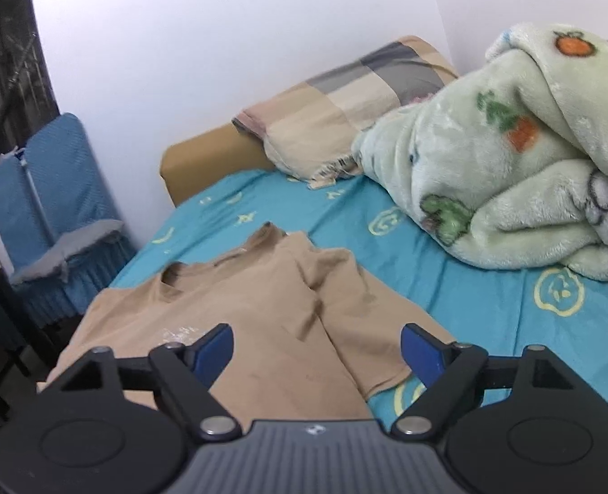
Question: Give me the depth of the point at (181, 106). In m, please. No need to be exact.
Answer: 1.10

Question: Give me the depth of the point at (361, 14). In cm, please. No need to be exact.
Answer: 96

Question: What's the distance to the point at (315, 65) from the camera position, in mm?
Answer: 1044

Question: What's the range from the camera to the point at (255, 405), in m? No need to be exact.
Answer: 0.27

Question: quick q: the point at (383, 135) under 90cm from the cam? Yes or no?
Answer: yes

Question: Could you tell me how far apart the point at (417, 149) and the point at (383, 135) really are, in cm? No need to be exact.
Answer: 15

